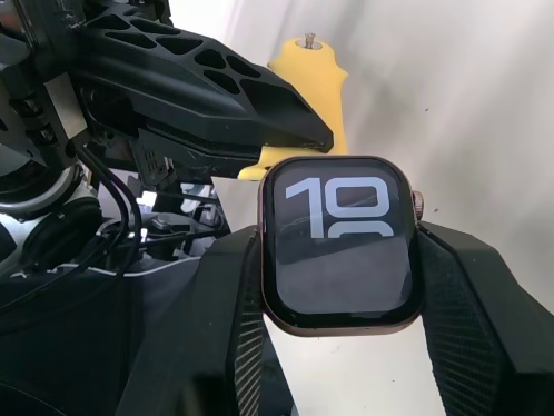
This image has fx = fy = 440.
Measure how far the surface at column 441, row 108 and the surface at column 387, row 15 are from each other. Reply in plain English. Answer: The Euclidean distance from the surface at column 441, row 108 to the surface at column 387, row 15 measures 53 millimetres.
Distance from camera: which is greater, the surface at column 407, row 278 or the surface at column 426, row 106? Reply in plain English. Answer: Depth comparison of the surface at column 407, row 278 and the surface at column 426, row 106: the farther is the surface at column 426, row 106.
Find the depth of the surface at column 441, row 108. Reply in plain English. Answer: In this image, the depth of the surface at column 441, row 108 is roughly 137 millimetres.
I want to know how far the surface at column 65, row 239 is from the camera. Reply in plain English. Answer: Along the camera's viewing axis, the surface at column 65, row 239 is 322 millimetres out.
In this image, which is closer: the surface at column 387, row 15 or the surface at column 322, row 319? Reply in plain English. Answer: The surface at column 387, row 15 and the surface at column 322, row 319 differ in depth, and the closer of them is the surface at column 322, row 319.
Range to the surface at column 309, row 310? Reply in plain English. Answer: Judging by eye, the surface at column 309, row 310 is 88 millimetres from the camera.
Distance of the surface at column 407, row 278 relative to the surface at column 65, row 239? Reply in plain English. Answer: The vector from the surface at column 65, row 239 to the surface at column 407, row 278 has a length of 294 millimetres.
